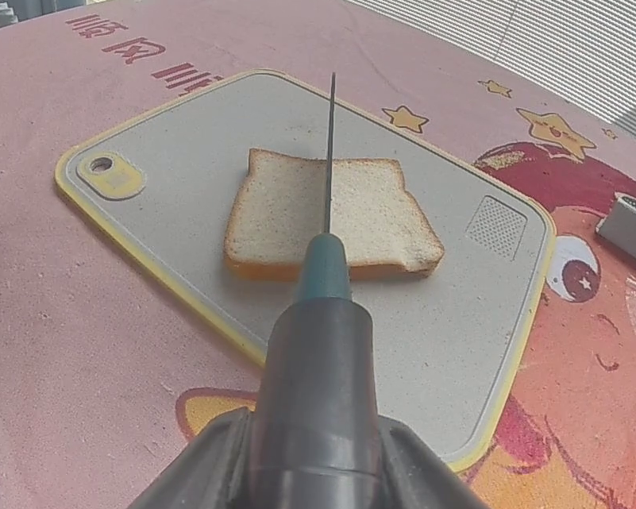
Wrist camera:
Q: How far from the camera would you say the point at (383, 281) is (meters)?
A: 0.198 meters
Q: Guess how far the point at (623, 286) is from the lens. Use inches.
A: 9.1 inches
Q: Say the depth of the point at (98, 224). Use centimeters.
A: 19.0 centimeters
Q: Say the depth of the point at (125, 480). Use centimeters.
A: 12.6 centimeters
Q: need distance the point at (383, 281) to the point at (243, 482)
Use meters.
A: 0.136 meters
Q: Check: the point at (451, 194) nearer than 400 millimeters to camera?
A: yes
